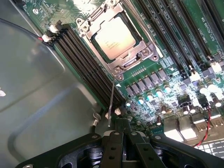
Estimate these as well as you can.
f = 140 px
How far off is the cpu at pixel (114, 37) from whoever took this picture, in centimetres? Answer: 17.3 centimetres
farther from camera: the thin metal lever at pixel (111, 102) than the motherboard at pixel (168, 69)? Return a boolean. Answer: true
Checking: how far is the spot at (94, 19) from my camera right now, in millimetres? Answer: 172 millimetres
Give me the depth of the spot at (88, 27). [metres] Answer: 0.179 metres
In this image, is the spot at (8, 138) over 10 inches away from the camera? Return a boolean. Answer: false
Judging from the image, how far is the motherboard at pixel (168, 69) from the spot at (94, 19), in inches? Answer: 4.5 inches
